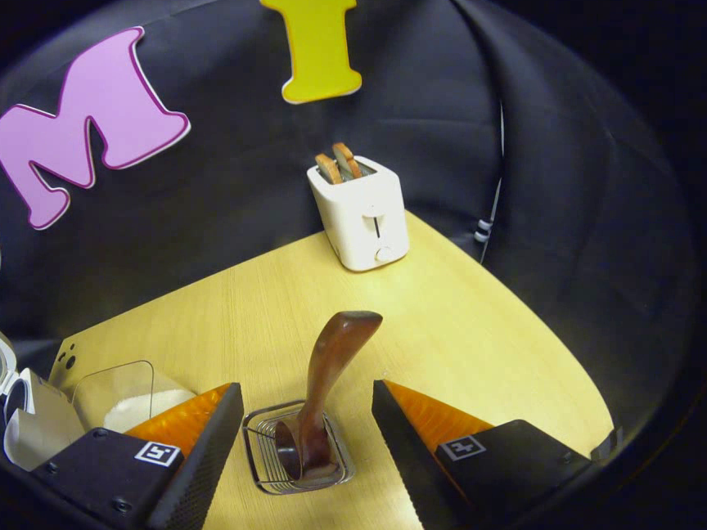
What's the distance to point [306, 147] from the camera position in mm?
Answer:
440
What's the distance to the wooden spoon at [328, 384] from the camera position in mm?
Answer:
144
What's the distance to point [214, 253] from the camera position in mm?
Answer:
495
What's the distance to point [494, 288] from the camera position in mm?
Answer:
375
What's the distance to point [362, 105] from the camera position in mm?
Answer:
425
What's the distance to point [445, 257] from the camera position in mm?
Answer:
454
